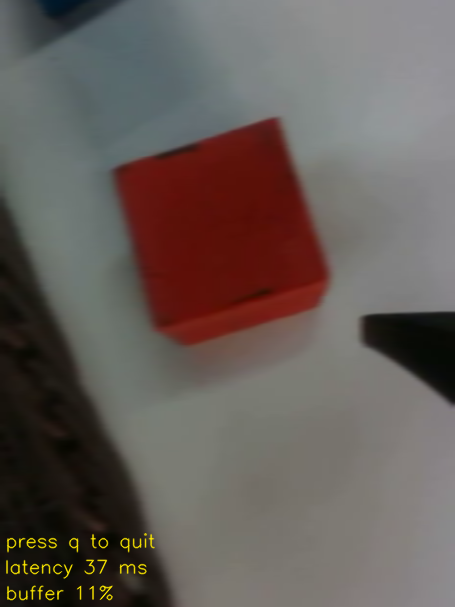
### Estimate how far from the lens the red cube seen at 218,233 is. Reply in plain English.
The depth is 16.4 centimeters.

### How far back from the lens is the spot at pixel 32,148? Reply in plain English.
That's 22.8 centimeters.

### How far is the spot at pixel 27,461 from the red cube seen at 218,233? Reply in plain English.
About 9.8 centimeters apart.

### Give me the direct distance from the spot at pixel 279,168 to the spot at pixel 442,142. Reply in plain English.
Approximately 7.9 centimeters.

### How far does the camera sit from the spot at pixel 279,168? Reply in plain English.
Its depth is about 16.5 centimeters.

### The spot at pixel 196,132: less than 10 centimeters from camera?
no

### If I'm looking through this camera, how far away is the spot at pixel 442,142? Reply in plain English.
Looks like 21.1 centimeters.

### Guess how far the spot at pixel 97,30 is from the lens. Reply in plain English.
Approximately 23.3 centimeters.

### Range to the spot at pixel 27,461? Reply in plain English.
Depth: 19.4 centimeters.

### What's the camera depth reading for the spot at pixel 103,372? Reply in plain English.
I'd estimate 21.2 centimeters.

